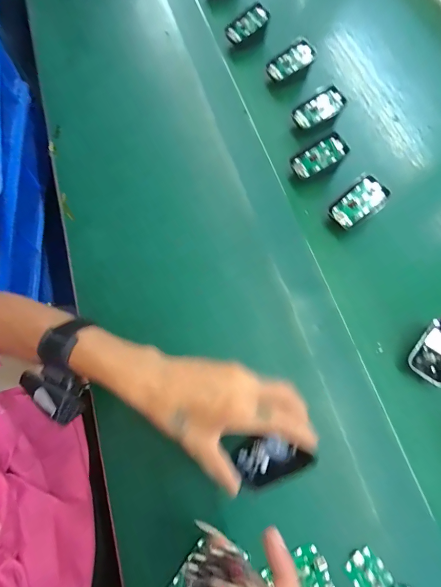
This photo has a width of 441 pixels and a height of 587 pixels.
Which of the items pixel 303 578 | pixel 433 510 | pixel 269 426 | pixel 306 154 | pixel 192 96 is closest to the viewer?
pixel 269 426

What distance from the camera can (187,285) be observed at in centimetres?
53.5

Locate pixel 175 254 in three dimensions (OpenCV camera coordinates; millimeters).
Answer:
(-72, -61, 510)

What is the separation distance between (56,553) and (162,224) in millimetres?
425

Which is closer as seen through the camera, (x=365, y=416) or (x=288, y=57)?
(x=365, y=416)

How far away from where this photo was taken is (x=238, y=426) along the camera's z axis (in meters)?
0.25

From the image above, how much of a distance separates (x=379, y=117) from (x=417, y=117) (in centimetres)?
5.3

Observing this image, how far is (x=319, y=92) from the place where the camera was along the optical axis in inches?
19.03

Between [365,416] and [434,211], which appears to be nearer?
[365,416]

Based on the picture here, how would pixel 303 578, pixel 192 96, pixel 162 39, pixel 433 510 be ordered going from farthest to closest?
pixel 162 39 → pixel 192 96 → pixel 433 510 → pixel 303 578

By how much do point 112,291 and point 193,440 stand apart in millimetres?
301

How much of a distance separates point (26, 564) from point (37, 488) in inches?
2.77

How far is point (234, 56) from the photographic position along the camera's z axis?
1.872ft

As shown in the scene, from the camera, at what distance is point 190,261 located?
521mm

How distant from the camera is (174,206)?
1.546 ft

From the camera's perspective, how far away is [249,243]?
1.724 ft

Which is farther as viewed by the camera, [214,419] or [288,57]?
[288,57]

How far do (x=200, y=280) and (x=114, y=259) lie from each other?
0.465ft

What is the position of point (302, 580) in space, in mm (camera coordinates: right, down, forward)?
(72, 257, 291)

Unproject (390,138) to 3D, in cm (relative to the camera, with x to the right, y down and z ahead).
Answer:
(24.8, -22.9, 50.2)

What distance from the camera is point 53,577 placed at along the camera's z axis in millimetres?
335

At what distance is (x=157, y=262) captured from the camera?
50.6 centimetres

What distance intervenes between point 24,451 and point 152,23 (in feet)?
2.34
